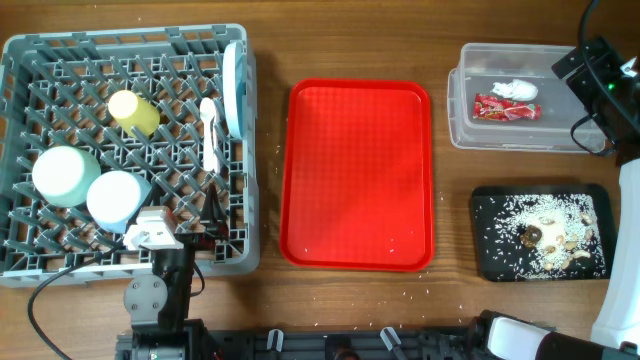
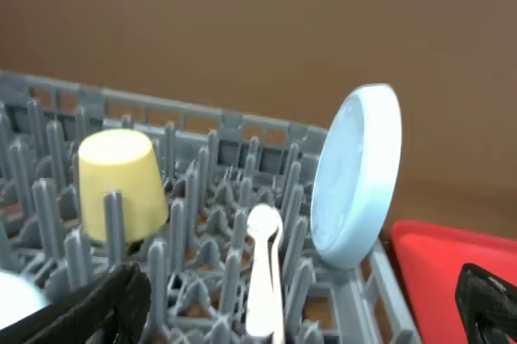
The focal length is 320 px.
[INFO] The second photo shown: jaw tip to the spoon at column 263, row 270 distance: 21.0 centimeters
